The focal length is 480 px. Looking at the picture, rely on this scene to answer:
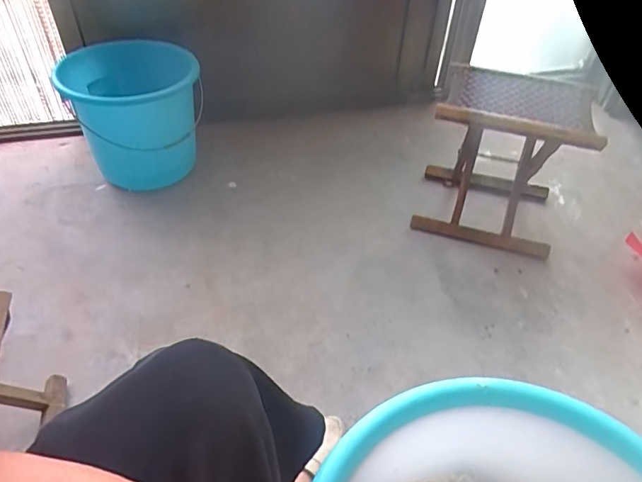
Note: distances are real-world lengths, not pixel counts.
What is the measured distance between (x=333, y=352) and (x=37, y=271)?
0.654m

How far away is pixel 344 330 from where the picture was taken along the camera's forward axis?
986 mm

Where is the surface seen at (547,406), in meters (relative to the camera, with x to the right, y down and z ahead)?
(0.220, 0.161, 0.468)

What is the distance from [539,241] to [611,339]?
0.289 metres

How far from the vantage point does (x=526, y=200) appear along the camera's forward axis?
4.472 ft

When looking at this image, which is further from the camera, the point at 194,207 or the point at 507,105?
the point at 194,207

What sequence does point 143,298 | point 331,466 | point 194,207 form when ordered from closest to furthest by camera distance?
point 331,466 → point 143,298 → point 194,207

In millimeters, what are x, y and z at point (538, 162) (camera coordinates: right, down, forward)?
(525, -189, 1164)

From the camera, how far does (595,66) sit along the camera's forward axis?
201.7cm

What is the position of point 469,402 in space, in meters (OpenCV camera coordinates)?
(0.149, 0.161, 0.483)

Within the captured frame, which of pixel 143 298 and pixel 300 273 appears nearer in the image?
pixel 143 298

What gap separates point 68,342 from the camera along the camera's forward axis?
90.2 cm

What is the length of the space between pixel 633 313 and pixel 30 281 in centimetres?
131.0

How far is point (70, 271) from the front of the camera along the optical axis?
1061 millimetres

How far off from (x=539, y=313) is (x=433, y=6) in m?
1.148

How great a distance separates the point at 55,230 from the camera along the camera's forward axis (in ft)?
3.712

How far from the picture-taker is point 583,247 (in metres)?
1.225

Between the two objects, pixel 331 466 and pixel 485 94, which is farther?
pixel 485 94

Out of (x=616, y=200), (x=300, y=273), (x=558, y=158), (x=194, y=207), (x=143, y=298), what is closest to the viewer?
(x=143, y=298)

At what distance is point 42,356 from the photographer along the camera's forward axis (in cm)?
89.7

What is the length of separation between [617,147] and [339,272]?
1215mm

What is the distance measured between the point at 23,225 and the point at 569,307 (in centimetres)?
124.2

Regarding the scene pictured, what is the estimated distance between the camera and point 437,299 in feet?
3.454
